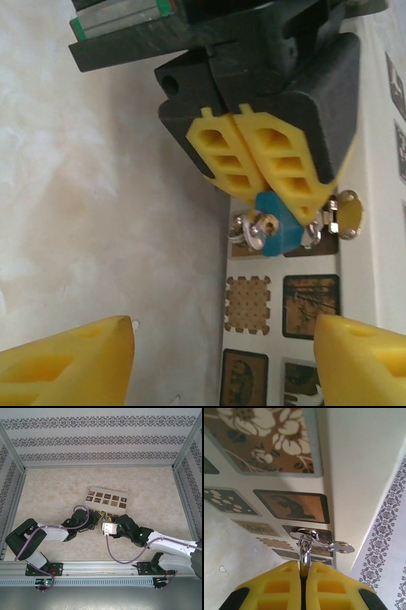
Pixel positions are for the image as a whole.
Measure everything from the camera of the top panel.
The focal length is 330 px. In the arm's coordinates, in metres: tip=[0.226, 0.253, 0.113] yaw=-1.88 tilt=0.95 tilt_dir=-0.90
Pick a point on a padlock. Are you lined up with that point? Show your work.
Padlock: pixel (278, 235)
Where the gripper would land if lowered vertically: (99, 321)
Gap right in the picture ~ 0.030 m
Gap up in the picture ~ 0.033 m
Picture right, in the arm's axes = (cos(yaw), sin(yaw)) = (cos(-1.88), sin(-1.88)) = (-0.304, -0.953)
Picture up, in the arm's axes = (-sin(yaw), cos(yaw)) = (0.953, -0.304)
Move = gap right * picture right + gap up * picture up = 0.030 * (-0.304, -0.953) + 0.033 * (0.953, -0.304) = (0.022, -0.039) m
Target = tip + move = (0.226, 0.253) + (0.022, -0.039) = (0.248, 0.214) m
Length of the move = sqrt(0.022**2 + (-0.039)**2) = 0.045 m
Lined up (within 0.02 m)? 0.045 >= 0.02, so no
